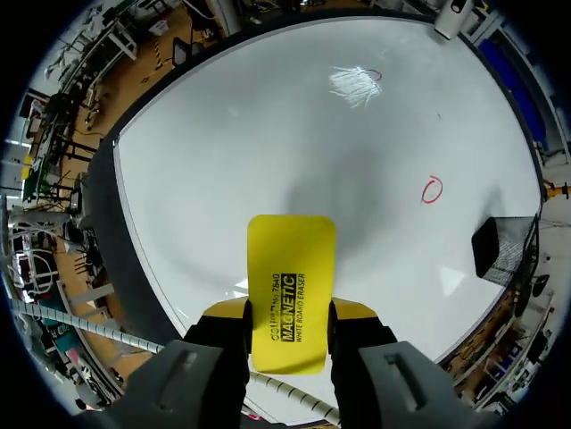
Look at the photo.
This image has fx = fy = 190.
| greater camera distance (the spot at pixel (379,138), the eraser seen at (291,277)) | spot at pixel (379,138) |
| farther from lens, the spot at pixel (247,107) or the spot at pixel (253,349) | spot at pixel (247,107) |
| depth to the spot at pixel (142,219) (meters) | 0.19 |
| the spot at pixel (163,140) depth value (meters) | 0.19 |
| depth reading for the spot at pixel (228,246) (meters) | 0.18 |
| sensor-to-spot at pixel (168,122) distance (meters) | 0.19 |
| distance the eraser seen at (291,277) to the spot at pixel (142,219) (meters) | 0.22 |
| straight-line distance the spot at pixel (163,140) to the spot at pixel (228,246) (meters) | 0.16 |
